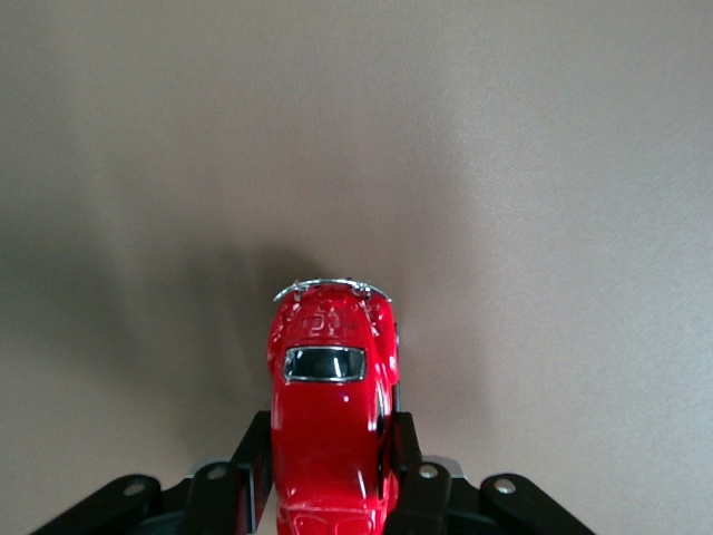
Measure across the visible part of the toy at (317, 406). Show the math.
Real span ≈ 3.8 cm
Edge pixels: (272, 406), (393, 406)
Span in the image = 393 - 272 = 121 px
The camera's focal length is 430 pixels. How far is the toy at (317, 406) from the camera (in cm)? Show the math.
Depth = focal length × real span / span in the image = 430 × 3.8 / 121 = 13.5 cm
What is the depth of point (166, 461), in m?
0.178
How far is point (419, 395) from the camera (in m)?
0.161
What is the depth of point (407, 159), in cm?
14.6
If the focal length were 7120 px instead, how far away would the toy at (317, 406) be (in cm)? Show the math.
Depth = focal length × real span / span in the image = 7120 × 3.8 / 121 = 223.6 cm
